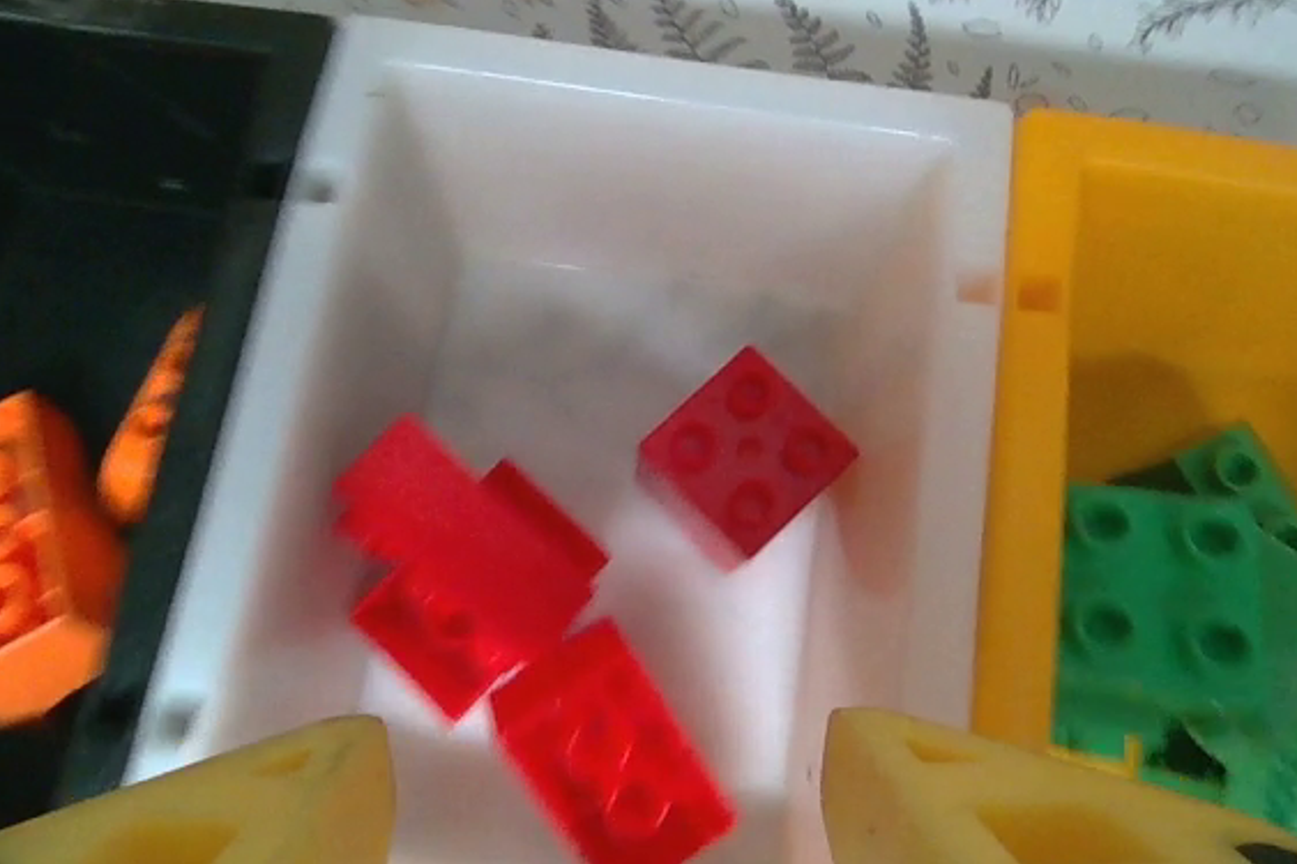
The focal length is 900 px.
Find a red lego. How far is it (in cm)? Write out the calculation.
Pixel: (593, 736)
Edges: (544, 805), (674, 718)
Size in pixels = sqrt((674 - 544)^2 + (805 - 718)^2) = 156 px
True size ≈ 3.1 cm
Distance from the camera = focal length * true size / size in pixels = 900 * 3.1 / 156 = 17.9 cm
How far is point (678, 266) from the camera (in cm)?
21.6
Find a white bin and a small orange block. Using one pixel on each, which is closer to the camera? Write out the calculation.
White bin: pixel (535, 233), depth ≈ 21.2 cm
Small orange block: pixel (8, 551), depth ≈ 19.0 cm
Depths: 19.0 < 21.2
Closer: small orange block
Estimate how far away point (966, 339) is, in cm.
14.3
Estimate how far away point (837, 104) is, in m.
0.15
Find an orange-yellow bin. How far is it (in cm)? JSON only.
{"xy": [1166, 279], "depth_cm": 17.8}
